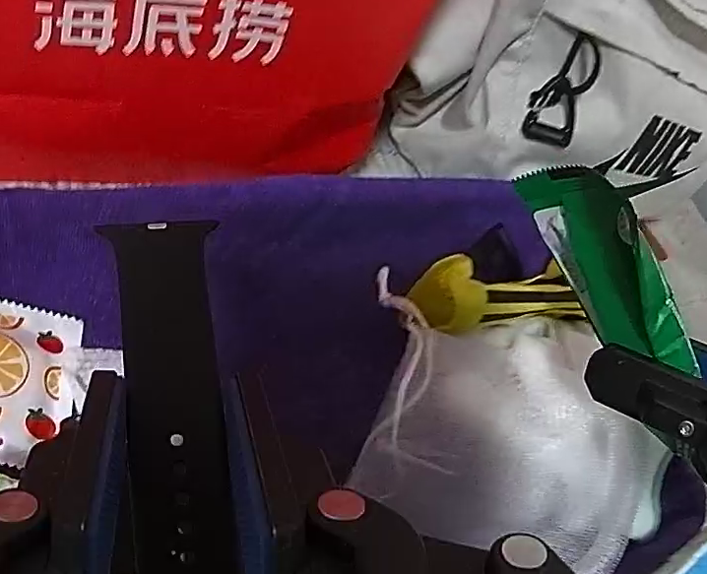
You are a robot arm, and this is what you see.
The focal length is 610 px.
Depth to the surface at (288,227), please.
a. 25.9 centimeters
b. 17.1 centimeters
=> a
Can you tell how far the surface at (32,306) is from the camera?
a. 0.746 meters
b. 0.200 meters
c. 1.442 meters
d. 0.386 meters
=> b
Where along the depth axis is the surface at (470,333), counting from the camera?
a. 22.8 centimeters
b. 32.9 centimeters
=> a
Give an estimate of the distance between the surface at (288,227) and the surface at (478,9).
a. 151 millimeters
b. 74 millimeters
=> a
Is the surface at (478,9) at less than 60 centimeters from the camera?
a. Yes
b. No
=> a
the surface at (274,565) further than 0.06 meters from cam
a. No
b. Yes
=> b
